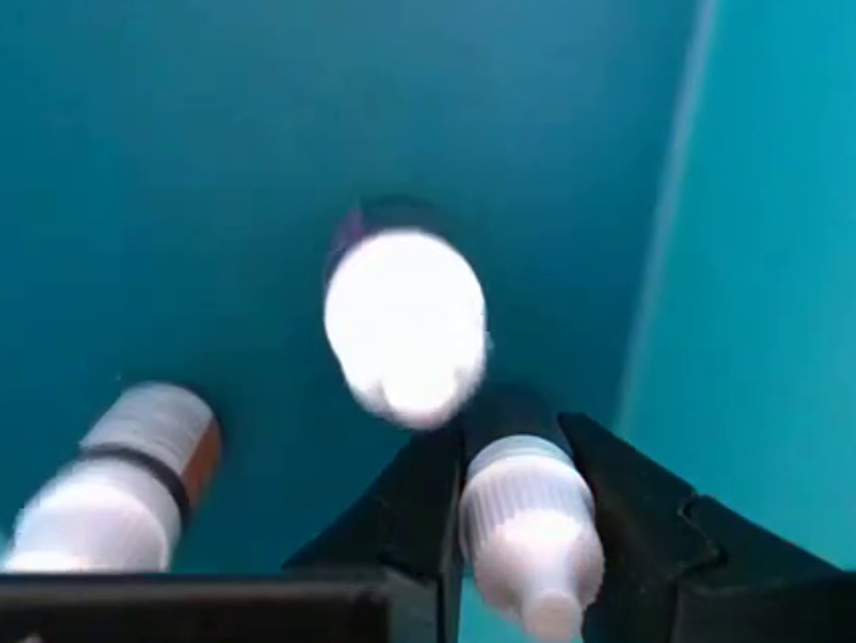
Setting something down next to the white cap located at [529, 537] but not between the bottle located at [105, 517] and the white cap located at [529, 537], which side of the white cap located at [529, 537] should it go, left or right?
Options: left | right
right

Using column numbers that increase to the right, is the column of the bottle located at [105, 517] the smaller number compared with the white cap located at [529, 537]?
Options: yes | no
yes

